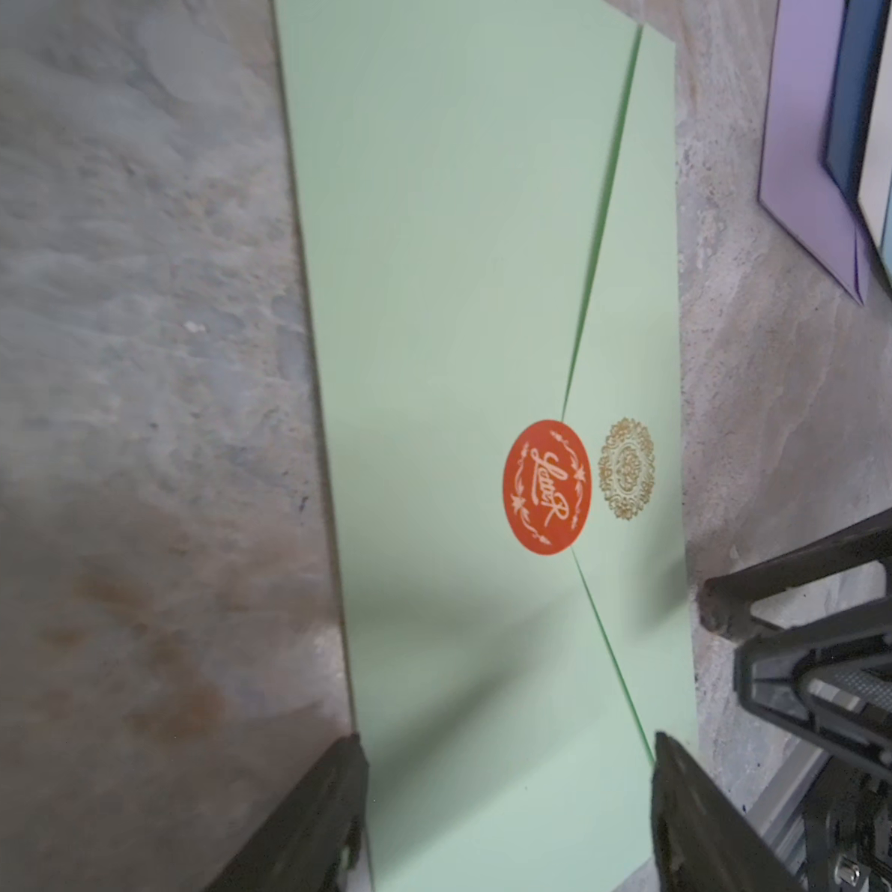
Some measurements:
Please report the up or down distance, in the wrist camera image, between the gripper's pointing line and the green envelope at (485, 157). I need it in cm. Roughly is fine.
Answer: up: 9
Would the hand remain short of the green envelope following a 10 centimetres forward move along its axis?
Answer: Nope.
